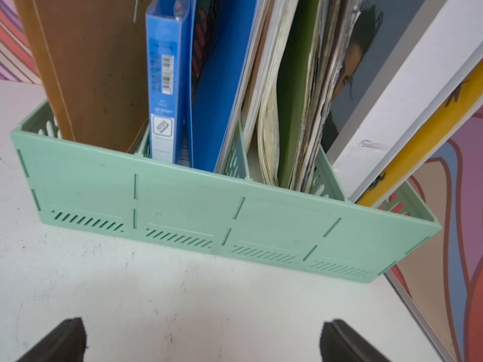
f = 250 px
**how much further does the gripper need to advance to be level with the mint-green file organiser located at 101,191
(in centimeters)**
That'd be 10.7 cm.

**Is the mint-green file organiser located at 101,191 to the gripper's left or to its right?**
left

